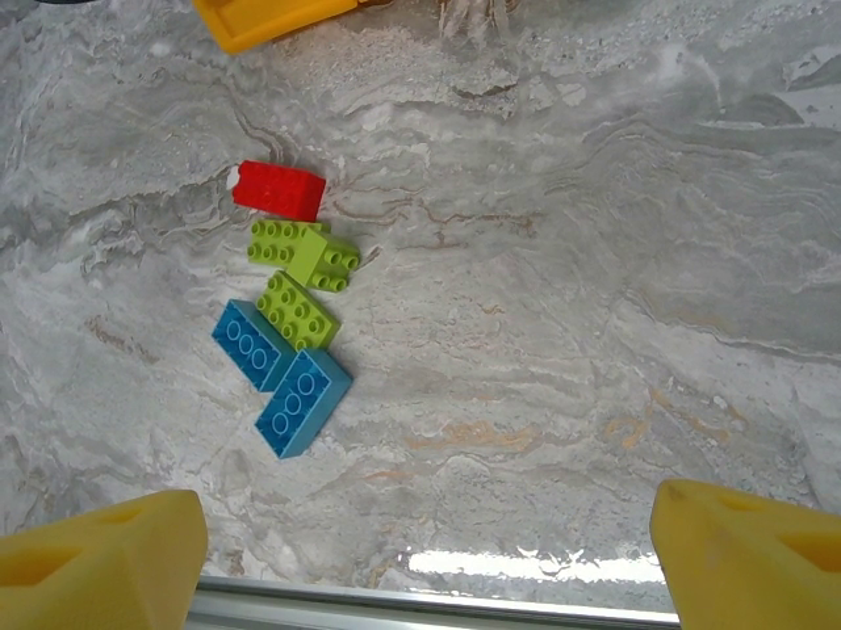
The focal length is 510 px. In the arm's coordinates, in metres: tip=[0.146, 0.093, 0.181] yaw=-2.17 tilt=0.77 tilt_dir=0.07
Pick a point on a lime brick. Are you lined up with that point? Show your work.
Lime brick: pixel (291, 309)
Spot straight below the gripper: (618, 431)
Error right in the picture: about -0.197 m
Error up in the picture: about 0.075 m
Picture right, in the arm's axes = (cos(yaw), sin(yaw)) = (cos(-2.17), sin(-2.17)) = (-0.564, -0.826)
Picture up, in the arm's axes = (-sin(yaw), cos(yaw)) = (0.826, -0.564)
Move = error right * picture right + error up * picture up = -0.197 * (-0.564, -0.826) + 0.075 * (0.826, -0.564) = (0.173, 0.120) m
Goal = tip + move = (0.146, 0.093) + (0.173, 0.120) = (0.319, 0.213) m
Length of the move = sqrt(0.173^2 + 0.120^2) = 0.211 m
Lined up (within 0.02 m)? 0.211 >= 0.02, so no
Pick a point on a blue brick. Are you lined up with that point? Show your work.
Blue brick: pixel (313, 386)
Spot straight below the gripper: (618, 431)
Error right in the picture: about -0.166 m
Error up in the picture: about 0.025 m
Picture right, in the arm's axes = (cos(yaw), sin(yaw)) = (cos(-2.17), sin(-2.17)) = (-0.564, -0.826)
Picture up, in the arm's axes = (-sin(yaw), cos(yaw)) = (0.826, -0.564)
Move = error right * picture right + error up * picture up = -0.166 * (-0.564, -0.826) + 0.025 * (0.826, -0.564) = (0.114, 0.123) m
Goal = tip + move = (0.146, 0.093) + (0.114, 0.123) = (0.260, 0.216) m
Length of the move = sqrt(0.114^2 + 0.123^2) = 0.168 m
Lined up (within 0.02 m)? 0.168 >= 0.02, so no
